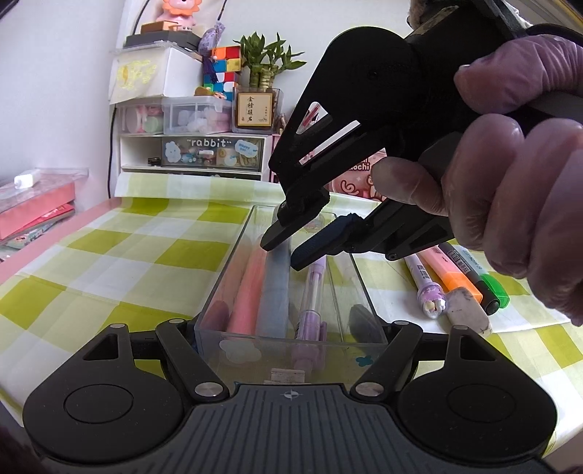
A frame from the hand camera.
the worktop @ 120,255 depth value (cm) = 20.8
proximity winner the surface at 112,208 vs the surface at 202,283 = surface at 202,283
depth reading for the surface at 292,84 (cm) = 42.2
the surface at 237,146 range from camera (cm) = 32.9
